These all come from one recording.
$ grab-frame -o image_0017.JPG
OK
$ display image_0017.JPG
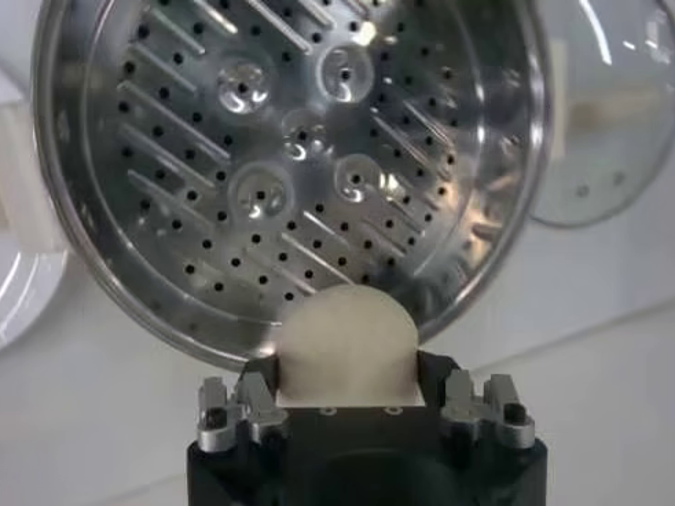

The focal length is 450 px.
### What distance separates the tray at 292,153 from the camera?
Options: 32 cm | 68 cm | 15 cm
32 cm

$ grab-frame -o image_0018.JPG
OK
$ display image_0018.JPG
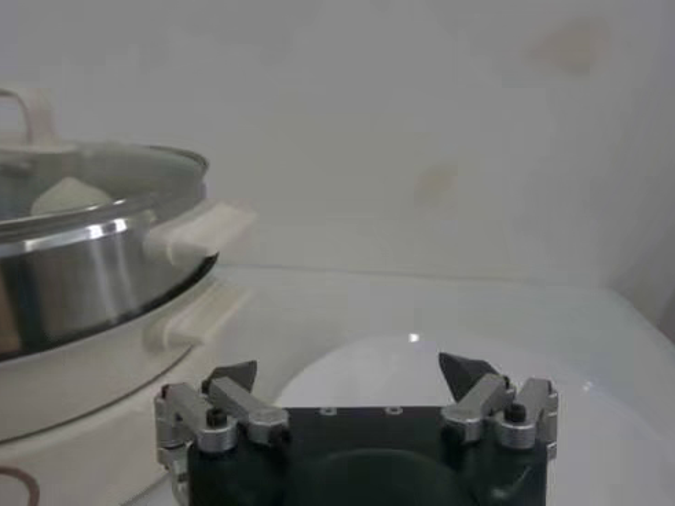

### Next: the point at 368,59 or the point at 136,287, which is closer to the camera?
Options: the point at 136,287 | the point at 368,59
the point at 136,287

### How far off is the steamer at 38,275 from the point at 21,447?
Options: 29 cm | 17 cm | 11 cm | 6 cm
11 cm

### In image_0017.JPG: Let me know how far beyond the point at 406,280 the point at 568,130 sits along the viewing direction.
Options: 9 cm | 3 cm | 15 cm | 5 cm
15 cm

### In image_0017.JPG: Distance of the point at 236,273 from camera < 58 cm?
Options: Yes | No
Yes

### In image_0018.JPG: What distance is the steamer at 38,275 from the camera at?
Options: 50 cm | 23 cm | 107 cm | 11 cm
23 cm

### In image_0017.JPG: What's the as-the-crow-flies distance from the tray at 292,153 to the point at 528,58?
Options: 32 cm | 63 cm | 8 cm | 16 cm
16 cm

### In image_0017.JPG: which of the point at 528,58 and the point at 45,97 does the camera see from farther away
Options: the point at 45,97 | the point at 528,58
the point at 528,58

